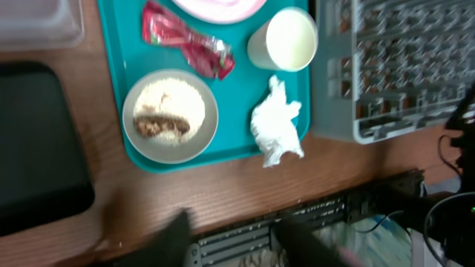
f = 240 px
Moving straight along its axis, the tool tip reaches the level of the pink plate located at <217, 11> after 30.8 centimetres.
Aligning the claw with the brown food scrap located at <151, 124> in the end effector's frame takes 11.5 centimetres left and 5.7 centimetres down.
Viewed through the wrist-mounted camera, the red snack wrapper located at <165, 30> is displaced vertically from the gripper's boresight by 5.6 centimetres up.
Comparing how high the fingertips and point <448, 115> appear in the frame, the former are lower.
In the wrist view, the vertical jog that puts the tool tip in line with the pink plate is 7.9 centimetres up.
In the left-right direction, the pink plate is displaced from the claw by 3.0 centimetres left.
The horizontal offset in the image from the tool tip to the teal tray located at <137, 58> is 13.5 centimetres left.
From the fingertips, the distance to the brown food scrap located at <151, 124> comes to 25.5 centimetres.
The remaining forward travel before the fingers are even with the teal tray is 26.4 centimetres.
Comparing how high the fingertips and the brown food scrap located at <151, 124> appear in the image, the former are lower.
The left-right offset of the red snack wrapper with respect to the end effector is 9.5 centimetres left.
